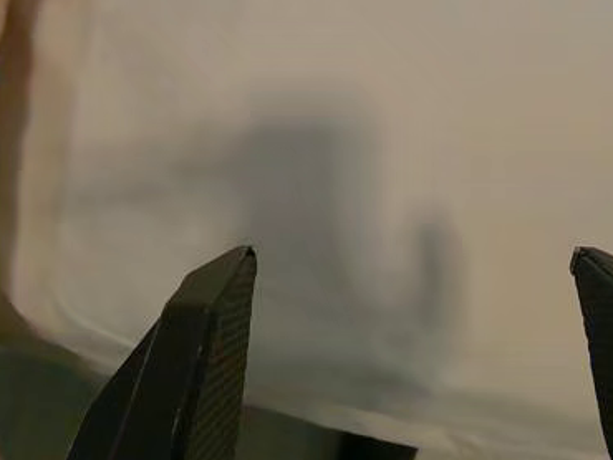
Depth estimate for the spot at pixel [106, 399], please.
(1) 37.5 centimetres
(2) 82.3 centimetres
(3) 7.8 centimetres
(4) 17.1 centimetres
(3) 7.8 centimetres
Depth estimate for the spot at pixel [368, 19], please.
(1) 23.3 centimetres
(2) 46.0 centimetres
(1) 23.3 centimetres
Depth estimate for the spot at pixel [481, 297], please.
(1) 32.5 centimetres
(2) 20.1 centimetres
(2) 20.1 centimetres
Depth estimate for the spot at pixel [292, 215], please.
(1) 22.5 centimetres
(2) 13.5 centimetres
(1) 22.5 centimetres
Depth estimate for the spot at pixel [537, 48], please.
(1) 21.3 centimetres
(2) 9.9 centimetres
(1) 21.3 centimetres
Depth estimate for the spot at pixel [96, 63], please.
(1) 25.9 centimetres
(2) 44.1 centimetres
(1) 25.9 centimetres
